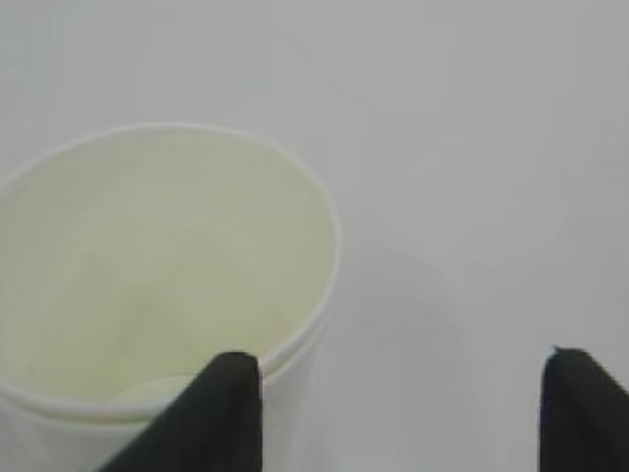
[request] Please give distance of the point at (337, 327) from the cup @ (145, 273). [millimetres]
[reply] 68 millimetres
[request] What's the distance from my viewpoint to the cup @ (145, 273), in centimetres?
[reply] 20.7 centimetres
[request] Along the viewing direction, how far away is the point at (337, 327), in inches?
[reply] 9.9 inches
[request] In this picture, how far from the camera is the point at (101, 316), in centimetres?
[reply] 20.7 centimetres
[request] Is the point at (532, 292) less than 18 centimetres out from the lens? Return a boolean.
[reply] False
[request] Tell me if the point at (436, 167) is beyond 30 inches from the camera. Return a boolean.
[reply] False
